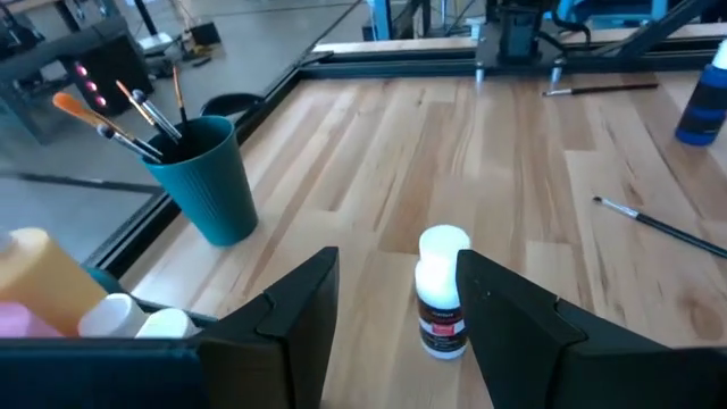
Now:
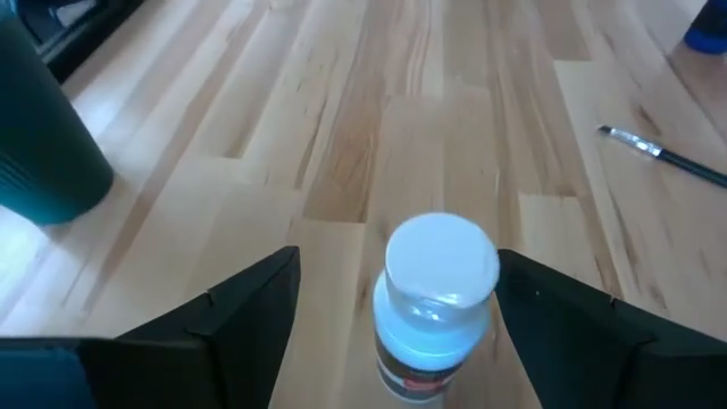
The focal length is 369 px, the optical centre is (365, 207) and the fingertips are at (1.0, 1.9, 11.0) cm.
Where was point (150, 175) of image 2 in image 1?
[279, 222]
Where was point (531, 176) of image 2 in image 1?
[537, 229]
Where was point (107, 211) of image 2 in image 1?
[253, 241]
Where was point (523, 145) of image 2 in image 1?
[533, 209]
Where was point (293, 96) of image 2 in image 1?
[373, 172]
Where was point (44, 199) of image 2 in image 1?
[224, 230]
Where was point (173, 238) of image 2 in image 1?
[293, 259]
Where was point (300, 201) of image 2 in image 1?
[376, 239]
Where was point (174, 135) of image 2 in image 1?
[293, 198]
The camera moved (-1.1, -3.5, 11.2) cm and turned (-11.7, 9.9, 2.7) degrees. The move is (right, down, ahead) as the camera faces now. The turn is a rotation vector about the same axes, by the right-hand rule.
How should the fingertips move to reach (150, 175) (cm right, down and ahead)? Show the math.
Same point in image 1: (279, 222)
Lens distortion: small
Without the rotation = (279, 222) rotated by (11.7, -9.9, -2.7) degrees = (206, 151)
Disparity in x = 206 − 150 = 56 px
Pixels from centre = 206 − 365 = -159 px
Depth = (focal length × move right − pixels from centre × move ahead) ÷ disparity = (369 × (-1.1) − (-159) × 11.2) ÷ 56 = (-405.9 − (-1780.8)) ÷ 56 = 1374.9 ÷ 56 = 24.6 cm
Right of the camera = (x − centre x) × depth ÷ focal length = (150 − 365) × 24.6 ÷ 369 = -14.3 cm
Down from the camera = (y − centre y) × depth ÷ focal length = (175 − 207) × 24.6 ÷ 369 = -2.1 cm
From the fingertips = (right, down, depth) − fingertips = (-14.3, -2.1, 24.6) − (1.0, 1.9, 11.0) = (-15.3, -4.0, 13.6) cm
Between the fingers? no
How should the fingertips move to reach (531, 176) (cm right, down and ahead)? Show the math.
Same point in image 1: (537, 229)
Lens distortion: small
Without the rotation = (537, 229) rotated by (11.7, -9.9, -2.7) degrees = (465, 148)
Disparity in x = 465 − 531 = -66 px
Pixels from centre = 465 − 365 = 100 px
Depth = (focal length × move right − pixels from centre × move ahead) ÷ disparity = (369 × (-1.1) − 100 × 11.2) ÷ (-66) = (-405.9 − 1120) ÷ (-66) = -1525.9 ÷ (-66) = 23.1 cm
Right of the camera = (x − centre x) × depth ÷ focal length = (531 − 365) × 23.1 ÷ 369 = 10.4 cm
Down from the camera = (y − centre y) × depth ÷ focal length = (176 − 207) × 23.1 ÷ 369 = -1.9 cm
From the fingertips = (right, down, depth) − fingertips = (10.4, -1.9, 23.1) − (1.0, 1.9, 11.0) = (9.4, -3.8, 12.1) cm
Between the fingers? no
